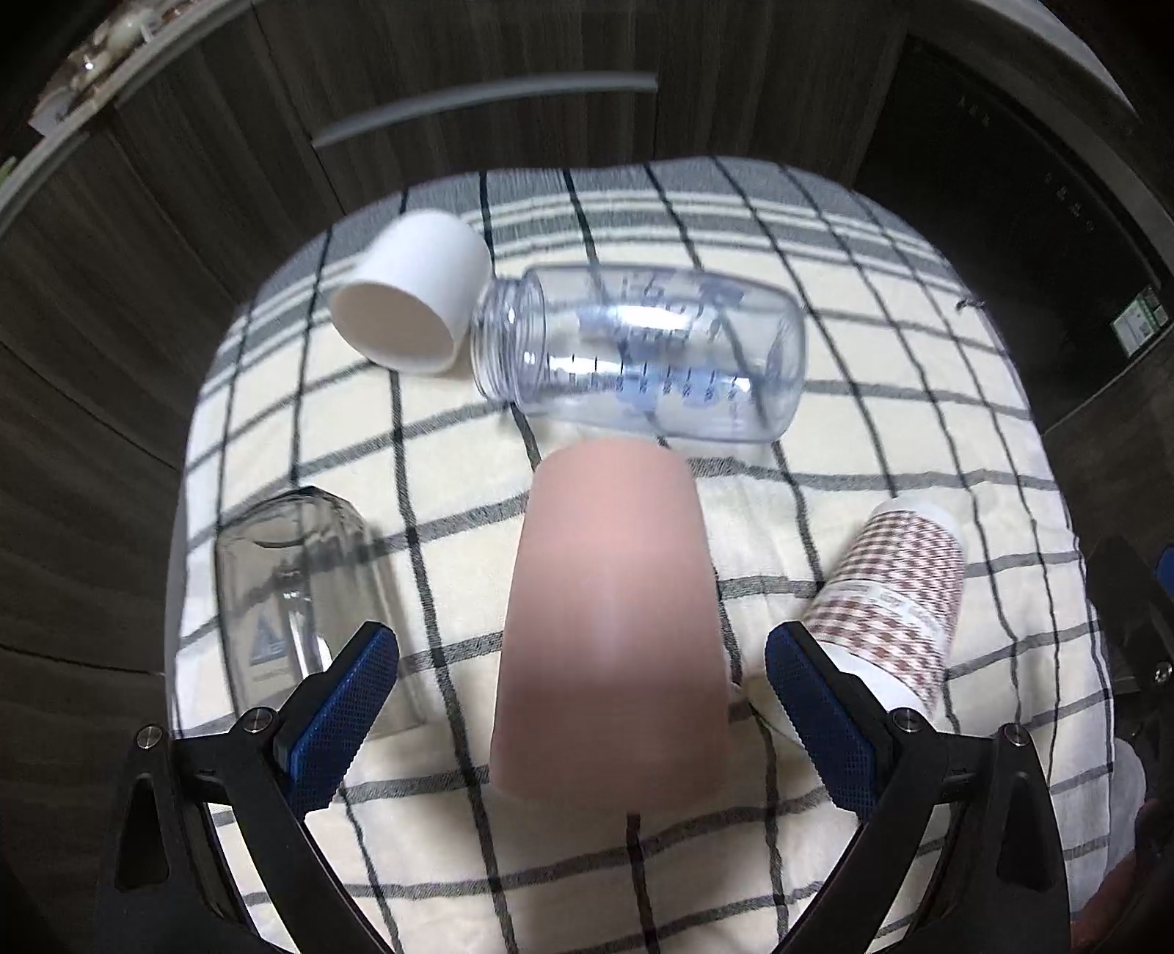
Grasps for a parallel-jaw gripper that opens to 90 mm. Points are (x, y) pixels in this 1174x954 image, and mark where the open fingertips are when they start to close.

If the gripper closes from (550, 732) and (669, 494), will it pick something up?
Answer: No

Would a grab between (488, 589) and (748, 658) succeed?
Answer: Yes

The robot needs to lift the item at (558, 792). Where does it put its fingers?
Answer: [[477, 608], [746, 608]]

